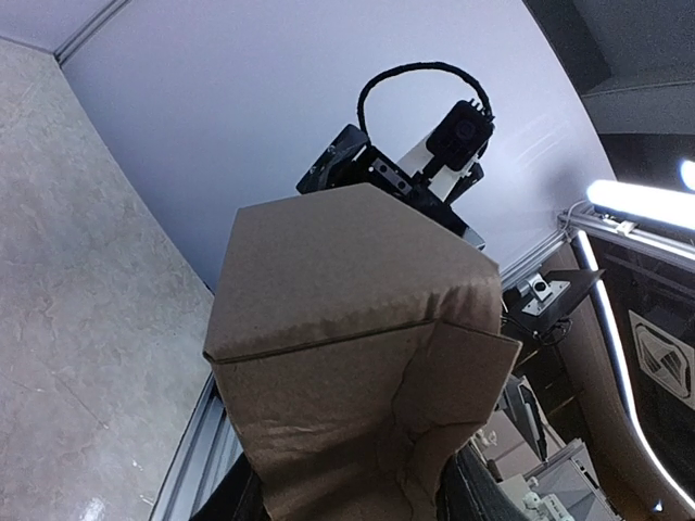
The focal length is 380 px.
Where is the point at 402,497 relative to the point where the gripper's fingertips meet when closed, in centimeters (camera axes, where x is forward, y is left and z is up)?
(-0.8, -1.3, -1.1)

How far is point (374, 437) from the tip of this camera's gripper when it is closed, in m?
0.017

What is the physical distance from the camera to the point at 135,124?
0.683 meters

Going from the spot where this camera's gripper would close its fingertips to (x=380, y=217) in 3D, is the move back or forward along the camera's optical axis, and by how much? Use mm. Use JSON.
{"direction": "forward", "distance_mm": 18}

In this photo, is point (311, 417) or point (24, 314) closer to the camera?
point (311, 417)

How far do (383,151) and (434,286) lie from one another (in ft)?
2.312

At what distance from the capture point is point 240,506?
0.066 meters

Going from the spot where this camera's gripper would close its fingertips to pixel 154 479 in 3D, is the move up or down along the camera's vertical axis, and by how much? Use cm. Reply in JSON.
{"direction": "down", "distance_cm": 17.0}

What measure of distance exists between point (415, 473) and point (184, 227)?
0.761 m

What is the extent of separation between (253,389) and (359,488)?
0.043 meters

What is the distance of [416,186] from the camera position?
289mm

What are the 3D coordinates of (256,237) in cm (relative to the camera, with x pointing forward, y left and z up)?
(11.9, 2.9, 0.8)

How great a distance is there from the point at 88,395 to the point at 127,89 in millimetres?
649

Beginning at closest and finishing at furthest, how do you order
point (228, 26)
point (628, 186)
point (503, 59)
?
1. point (628, 186)
2. point (228, 26)
3. point (503, 59)

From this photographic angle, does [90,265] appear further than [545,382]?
No

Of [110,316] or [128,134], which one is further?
[128,134]

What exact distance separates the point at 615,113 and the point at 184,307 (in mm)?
2821

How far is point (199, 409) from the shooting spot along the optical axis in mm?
456

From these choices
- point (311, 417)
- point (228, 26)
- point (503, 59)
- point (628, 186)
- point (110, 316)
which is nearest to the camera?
point (311, 417)

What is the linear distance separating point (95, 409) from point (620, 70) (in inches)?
138.97

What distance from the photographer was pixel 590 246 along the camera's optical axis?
10.725 feet

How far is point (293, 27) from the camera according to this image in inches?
26.13

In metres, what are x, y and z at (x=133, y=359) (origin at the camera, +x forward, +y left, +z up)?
(0.400, 0.258, -0.118)

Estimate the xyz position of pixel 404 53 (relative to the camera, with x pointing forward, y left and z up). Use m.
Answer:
(0.693, -0.113, 0.419)

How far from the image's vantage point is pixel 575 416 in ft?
15.790

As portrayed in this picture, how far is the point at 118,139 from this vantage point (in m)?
0.686

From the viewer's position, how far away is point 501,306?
0.074 m
